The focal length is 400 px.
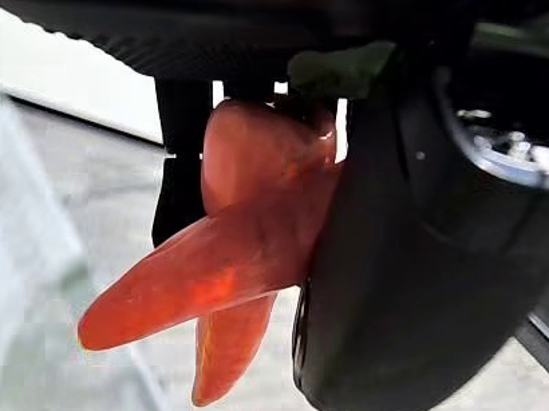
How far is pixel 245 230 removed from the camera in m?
0.100

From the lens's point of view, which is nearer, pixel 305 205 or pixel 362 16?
pixel 362 16

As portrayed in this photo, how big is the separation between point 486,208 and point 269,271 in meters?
0.055

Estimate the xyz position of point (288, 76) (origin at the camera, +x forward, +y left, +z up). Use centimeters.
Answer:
(7.8, -0.3, 2.5)

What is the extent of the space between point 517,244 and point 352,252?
0.027m

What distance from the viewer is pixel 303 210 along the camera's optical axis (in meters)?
0.097

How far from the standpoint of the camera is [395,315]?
73 mm

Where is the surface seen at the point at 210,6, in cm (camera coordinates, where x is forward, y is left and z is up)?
(5.5, 0.9, 2.7)

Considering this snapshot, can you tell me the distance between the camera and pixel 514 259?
2.35 inches

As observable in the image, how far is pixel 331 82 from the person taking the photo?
0.073 meters

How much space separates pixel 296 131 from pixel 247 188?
0.75 inches

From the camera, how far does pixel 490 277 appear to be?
2.46 inches

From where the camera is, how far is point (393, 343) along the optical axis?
0.077 m

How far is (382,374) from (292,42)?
65 millimetres

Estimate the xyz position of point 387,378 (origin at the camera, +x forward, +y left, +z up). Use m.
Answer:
(0.082, -0.023, -0.034)

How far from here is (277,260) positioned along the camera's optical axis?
98 millimetres

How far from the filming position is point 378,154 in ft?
0.215

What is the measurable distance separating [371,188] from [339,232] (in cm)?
1.4

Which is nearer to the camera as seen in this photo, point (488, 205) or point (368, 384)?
point (488, 205)

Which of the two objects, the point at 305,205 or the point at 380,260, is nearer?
the point at 380,260
